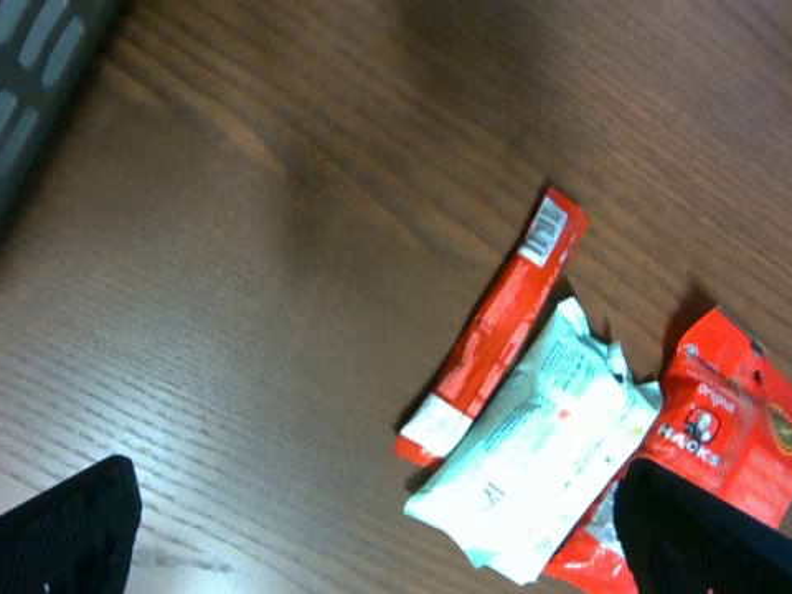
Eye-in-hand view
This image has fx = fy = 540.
fingertips → the orange packet at pixel (x=735, y=434) (cm)	25.7
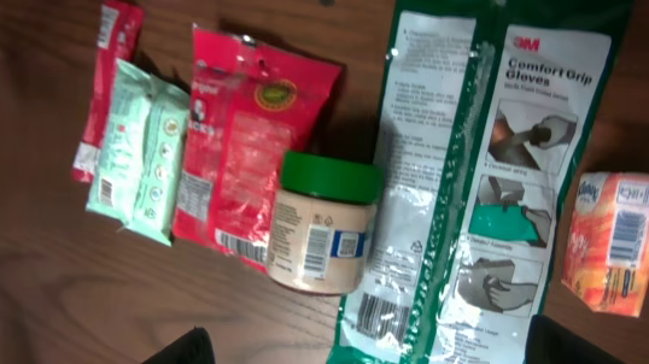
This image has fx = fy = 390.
fingertips → the large green foil pouch at pixel (x=500, y=64) (cm)	21.1
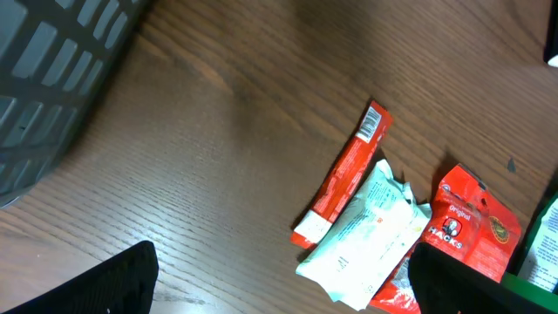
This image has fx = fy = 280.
fingertips → the red snack pouch at pixel (x=336, y=192) (cm)	18.1
